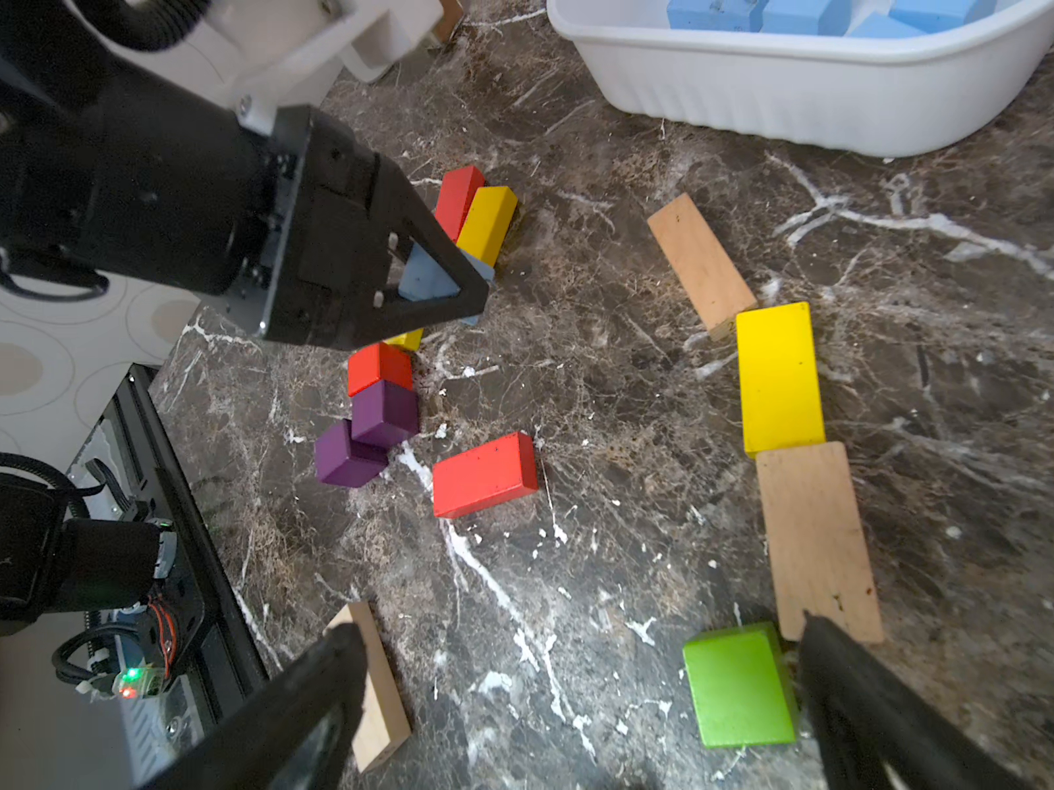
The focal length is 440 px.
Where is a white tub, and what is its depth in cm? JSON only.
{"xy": [805, 95], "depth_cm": 19.0}
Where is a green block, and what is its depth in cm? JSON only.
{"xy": [738, 683], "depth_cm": 14.8}
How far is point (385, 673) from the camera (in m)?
0.244
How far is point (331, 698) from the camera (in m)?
0.083
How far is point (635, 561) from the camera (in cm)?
20.4
